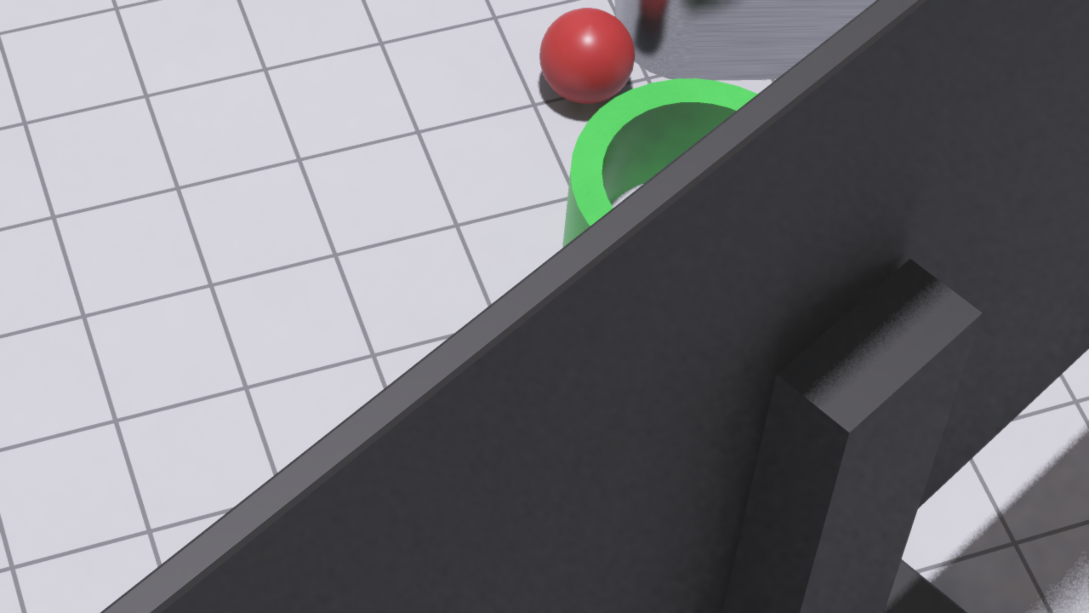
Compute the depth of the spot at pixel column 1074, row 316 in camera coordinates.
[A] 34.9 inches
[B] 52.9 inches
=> A
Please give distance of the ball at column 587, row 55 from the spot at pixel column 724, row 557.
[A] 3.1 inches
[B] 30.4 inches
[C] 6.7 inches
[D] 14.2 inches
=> D
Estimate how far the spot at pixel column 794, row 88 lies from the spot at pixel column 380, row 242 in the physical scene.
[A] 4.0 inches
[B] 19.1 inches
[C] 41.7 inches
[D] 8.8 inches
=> B
